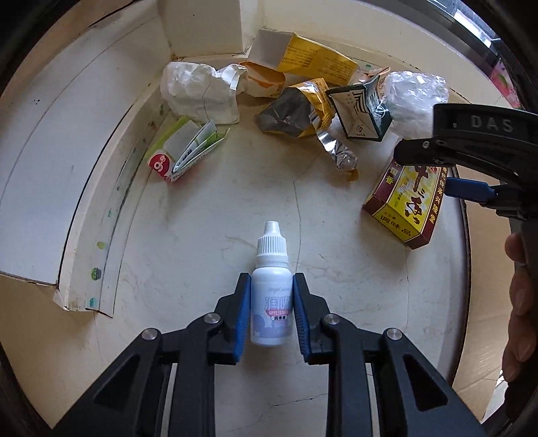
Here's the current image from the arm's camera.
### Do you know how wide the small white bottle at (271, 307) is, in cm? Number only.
2.2

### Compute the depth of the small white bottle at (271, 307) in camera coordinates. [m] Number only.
0.102

